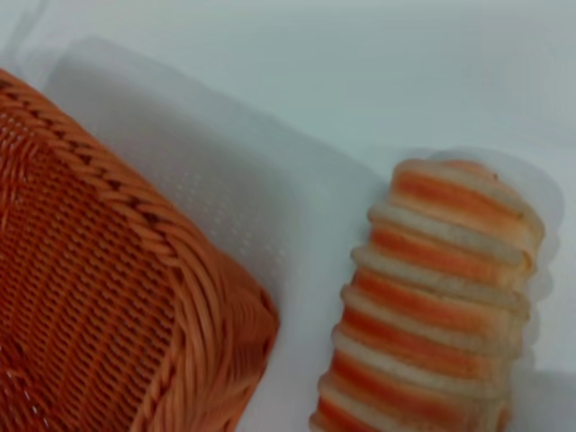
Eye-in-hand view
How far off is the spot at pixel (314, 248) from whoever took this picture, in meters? ~0.28 m
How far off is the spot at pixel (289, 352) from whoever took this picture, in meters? ~0.28 m
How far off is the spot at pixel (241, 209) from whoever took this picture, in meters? ~0.31 m
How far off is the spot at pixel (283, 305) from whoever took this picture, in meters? ~0.29 m
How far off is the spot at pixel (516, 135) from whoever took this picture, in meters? ~0.24 m
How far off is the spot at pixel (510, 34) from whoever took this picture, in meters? ~0.24 m
